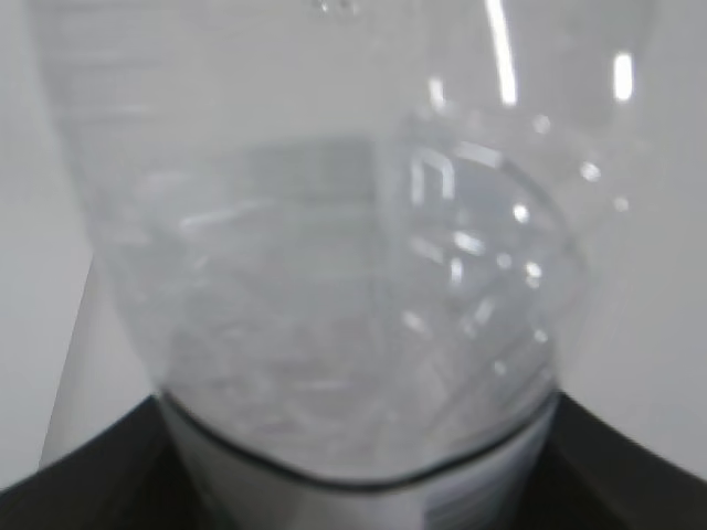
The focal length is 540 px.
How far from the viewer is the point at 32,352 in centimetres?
42.3

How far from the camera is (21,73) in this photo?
413mm

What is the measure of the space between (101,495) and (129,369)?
444 mm

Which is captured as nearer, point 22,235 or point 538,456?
point 538,456

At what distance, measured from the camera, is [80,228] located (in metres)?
0.480

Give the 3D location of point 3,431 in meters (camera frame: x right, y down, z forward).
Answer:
(-0.254, 0.134, 0.393)

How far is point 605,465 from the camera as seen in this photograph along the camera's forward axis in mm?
72

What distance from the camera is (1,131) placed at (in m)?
0.394

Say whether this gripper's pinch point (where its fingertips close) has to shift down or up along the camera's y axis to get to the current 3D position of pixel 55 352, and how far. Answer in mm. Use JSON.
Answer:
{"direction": "down", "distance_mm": 63}

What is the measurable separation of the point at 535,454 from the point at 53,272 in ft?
1.498

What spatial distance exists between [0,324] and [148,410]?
380 millimetres

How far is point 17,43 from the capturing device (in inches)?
15.99

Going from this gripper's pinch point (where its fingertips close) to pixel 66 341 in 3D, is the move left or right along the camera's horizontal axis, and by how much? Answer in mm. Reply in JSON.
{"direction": "left", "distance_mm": 243}

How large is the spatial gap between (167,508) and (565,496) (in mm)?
52

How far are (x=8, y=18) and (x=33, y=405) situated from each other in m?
0.291

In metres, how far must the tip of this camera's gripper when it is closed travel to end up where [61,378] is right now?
0.449

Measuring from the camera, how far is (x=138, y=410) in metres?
0.086

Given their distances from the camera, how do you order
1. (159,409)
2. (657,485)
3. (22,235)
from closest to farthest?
(657,485) → (159,409) → (22,235)

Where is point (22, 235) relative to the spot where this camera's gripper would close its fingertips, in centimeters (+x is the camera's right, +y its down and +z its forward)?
(-25.1, -3.2, 29.3)

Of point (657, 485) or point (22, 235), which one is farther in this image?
point (22, 235)

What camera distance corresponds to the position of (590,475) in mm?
69

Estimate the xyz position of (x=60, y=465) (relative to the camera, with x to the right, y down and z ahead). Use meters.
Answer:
(-0.039, 0.029, 0.072)

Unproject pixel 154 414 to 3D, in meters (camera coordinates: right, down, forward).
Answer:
(-0.031, 0.027, 0.085)

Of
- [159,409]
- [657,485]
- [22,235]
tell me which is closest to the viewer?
[657,485]

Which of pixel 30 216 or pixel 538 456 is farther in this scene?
pixel 30 216

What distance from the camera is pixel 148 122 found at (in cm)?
33.3
